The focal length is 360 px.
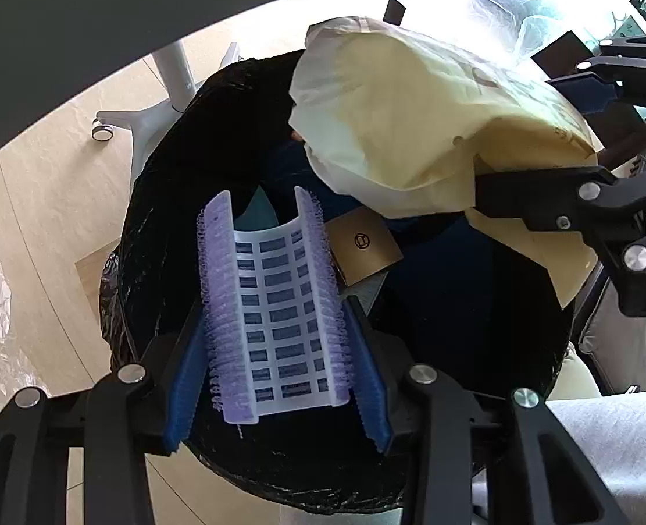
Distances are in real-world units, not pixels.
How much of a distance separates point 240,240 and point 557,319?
0.16 metres

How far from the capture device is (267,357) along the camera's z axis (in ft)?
0.33

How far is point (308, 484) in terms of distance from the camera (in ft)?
0.48

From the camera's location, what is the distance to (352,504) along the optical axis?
0.14 metres

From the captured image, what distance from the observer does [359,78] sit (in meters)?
0.09

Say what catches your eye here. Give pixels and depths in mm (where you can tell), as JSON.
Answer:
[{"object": "small brown card", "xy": [363, 249]}, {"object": "black-lined trash bin", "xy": [174, 167], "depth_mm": 167}]

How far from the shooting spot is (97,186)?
2.719 feet

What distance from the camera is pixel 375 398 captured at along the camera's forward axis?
0.255 ft

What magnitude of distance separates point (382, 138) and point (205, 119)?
118 mm

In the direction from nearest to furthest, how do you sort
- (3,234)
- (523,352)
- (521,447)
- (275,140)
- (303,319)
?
(521,447)
(303,319)
(523,352)
(275,140)
(3,234)

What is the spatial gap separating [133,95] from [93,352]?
759 mm

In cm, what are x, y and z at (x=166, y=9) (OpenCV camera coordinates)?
(-2.5, -4.3, 4.5)

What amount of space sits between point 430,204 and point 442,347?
0.16 meters

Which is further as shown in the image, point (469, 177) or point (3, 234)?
point (3, 234)

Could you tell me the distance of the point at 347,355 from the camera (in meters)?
0.10

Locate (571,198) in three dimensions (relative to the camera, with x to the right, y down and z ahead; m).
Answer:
(0.070, -0.015, 0.081)

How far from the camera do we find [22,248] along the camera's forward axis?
76.0 cm

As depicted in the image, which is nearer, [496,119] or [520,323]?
[496,119]
